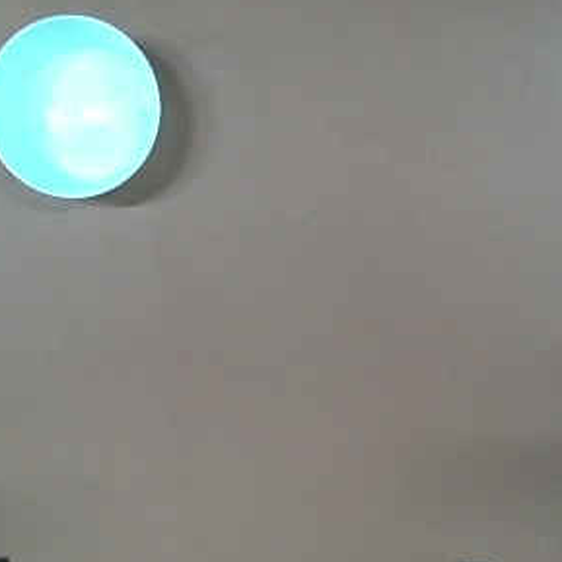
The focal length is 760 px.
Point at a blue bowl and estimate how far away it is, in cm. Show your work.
Pixel: (72, 94)
Edge pixels: (71, 16), (71, 197)
Span in the image = 197 - 16 = 181 px
Physical span ≈ 12.0 cm
Distance = focal length × physical span / span in the image = 760 × 12.0 / 181 = 50.4 cm
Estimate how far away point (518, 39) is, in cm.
52.7
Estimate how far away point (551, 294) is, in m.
0.55
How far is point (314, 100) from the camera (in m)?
0.54
